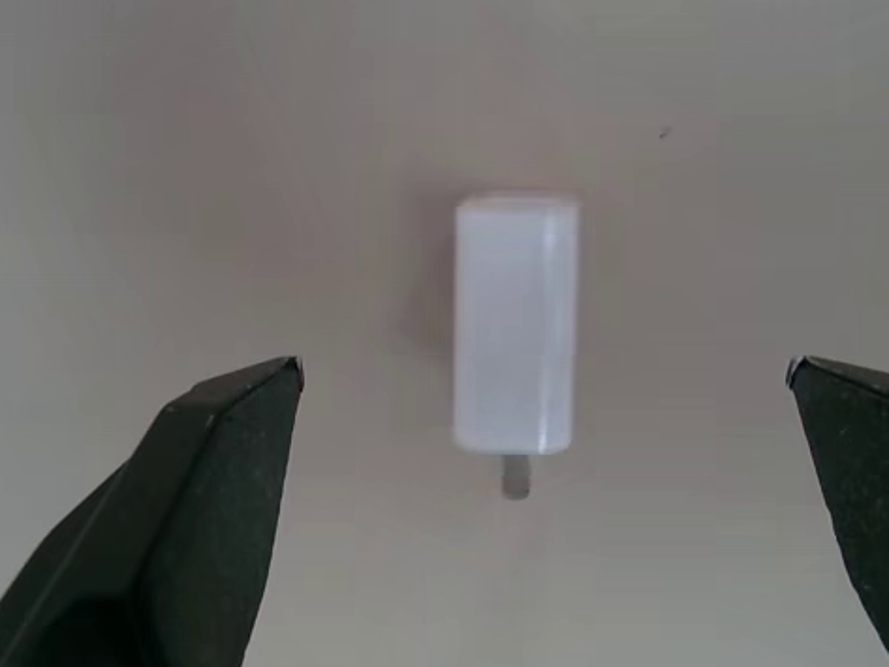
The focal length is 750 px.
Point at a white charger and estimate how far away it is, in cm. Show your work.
Pixel: (515, 239)
Endpoints: (456, 344), (574, 346)
Span in the image = √((574 − 456)² + (346 − 344)²) = 118 px
Actual span ≈ 2.2 cm
Distance from the camera = focal length × actual span ÷ span in the image = 750 × 2.2 ÷ 118 = 14.0 cm
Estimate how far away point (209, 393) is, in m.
0.083
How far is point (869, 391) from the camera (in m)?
0.083
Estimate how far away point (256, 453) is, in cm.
8.4
